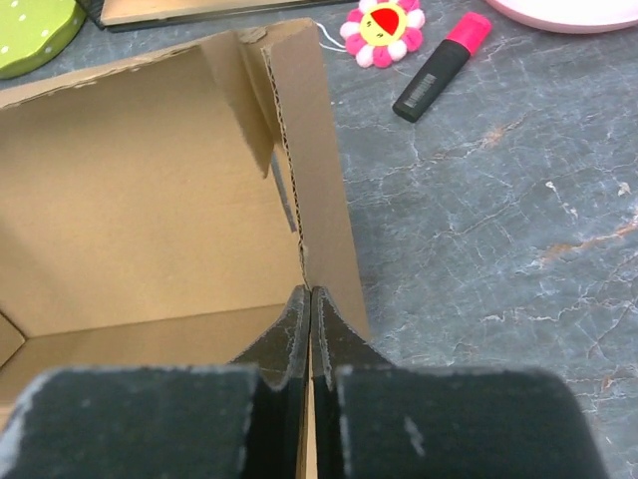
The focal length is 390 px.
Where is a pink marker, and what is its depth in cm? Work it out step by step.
Pixel: (466, 37)
Opposite edges: (430, 57), (454, 76)
Apparent size = √((454 - 430)² + (76 - 57)²) = 31 px
True size ≈ 2.5 cm
Distance = focal length × true size / apparent size = 390 × 2.5 / 31 = 31.5 cm
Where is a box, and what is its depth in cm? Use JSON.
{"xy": [154, 249], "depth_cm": 25.9}
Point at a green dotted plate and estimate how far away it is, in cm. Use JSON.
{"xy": [38, 29], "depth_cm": 41.7}
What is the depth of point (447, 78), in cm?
31.0
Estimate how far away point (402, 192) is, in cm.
30.1
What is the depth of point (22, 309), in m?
0.30
